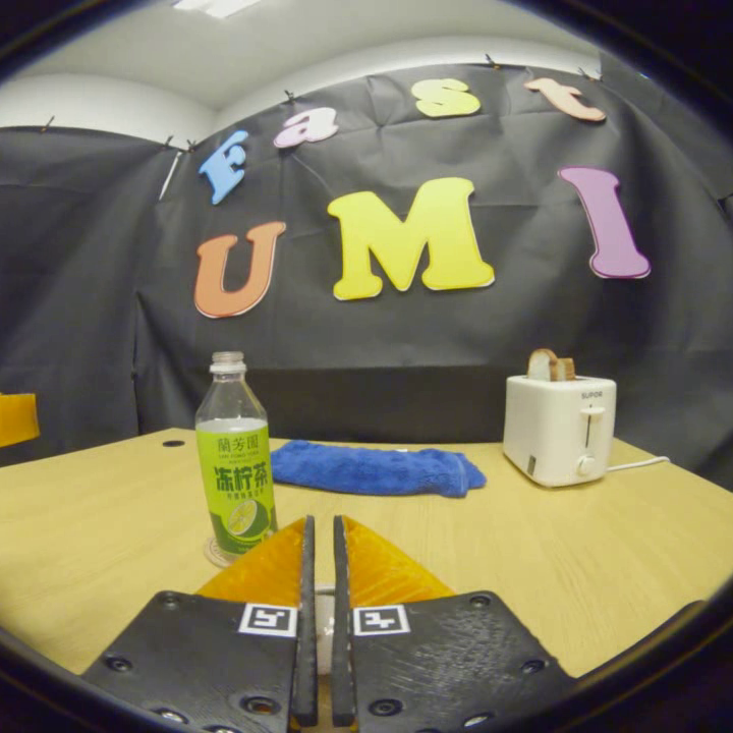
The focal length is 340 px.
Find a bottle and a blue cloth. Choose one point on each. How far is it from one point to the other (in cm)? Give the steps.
Bottle: pixel (232, 415), depth ≈ 26.1 cm
Blue cloth: pixel (373, 471), depth ≈ 51.4 cm
Difference across the image ≈ 19.5 cm
Depth difference = 51.4 - 26.1 = 25.3 cm
Distance = √(difference across the image² + depth difference²) = √(19.5² + 25.3²) = 31.9 cm
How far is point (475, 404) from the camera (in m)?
0.634
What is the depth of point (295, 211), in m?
0.764
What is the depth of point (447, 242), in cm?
59.5
